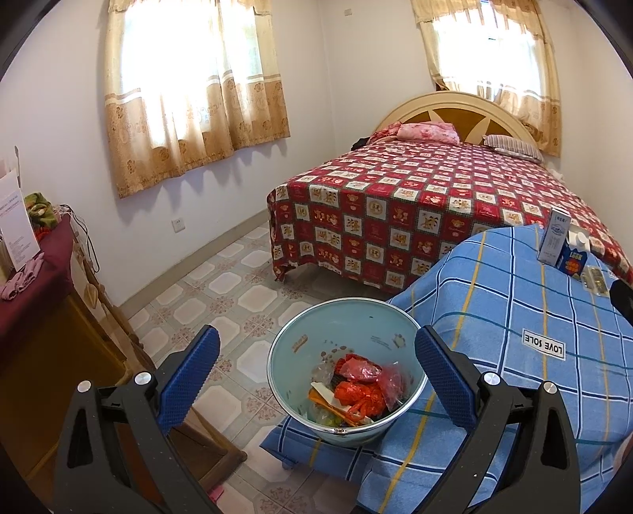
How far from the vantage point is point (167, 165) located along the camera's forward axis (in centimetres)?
120.3

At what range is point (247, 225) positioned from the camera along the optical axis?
6.481 feet

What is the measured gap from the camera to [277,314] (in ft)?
3.895

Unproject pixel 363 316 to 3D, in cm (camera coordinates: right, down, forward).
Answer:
(7.8, 9.4, 39.5)

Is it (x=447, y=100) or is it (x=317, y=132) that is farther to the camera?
(x=317, y=132)

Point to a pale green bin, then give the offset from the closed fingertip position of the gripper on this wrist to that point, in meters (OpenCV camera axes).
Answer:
[344, 316], offset (0.047, 0.061, 0.271)

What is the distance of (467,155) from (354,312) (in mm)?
1633

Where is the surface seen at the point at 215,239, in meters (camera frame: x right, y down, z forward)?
(-0.772, -0.157, 1.738)

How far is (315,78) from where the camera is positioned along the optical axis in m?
2.126

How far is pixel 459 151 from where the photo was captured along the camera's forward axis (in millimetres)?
1522

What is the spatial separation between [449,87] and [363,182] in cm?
207.6

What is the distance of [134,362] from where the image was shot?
1.263ft

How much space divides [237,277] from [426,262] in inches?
43.92

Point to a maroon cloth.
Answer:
(36, 285)

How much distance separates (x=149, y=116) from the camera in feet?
3.192

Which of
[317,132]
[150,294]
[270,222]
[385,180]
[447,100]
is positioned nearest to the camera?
[385,180]

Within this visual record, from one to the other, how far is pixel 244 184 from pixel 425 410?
1.935 m

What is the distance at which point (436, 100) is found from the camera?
1.883 metres

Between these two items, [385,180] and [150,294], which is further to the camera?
[150,294]
